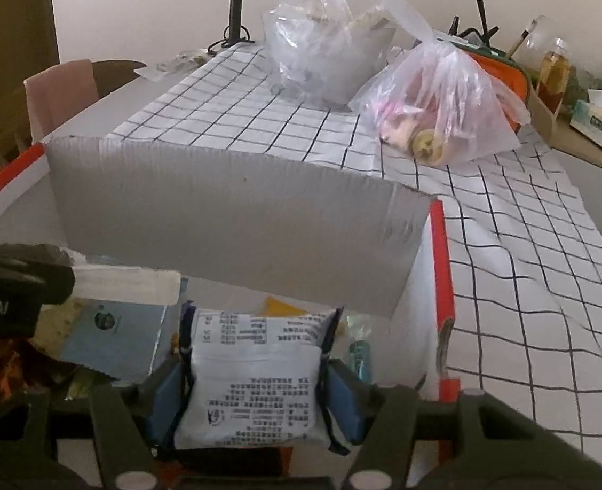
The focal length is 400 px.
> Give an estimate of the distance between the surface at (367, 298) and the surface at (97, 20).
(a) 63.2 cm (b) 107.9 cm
(b)
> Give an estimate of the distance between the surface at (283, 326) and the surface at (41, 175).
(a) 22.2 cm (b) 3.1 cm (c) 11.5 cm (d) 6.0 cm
(a)
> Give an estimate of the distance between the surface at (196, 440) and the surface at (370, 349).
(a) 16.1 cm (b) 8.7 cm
(a)
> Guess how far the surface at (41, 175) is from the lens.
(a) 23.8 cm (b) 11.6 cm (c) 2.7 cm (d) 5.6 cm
(a)
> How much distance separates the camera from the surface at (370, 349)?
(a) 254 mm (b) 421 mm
(a)
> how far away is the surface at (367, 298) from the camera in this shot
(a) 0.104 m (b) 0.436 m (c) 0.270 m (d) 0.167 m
(c)
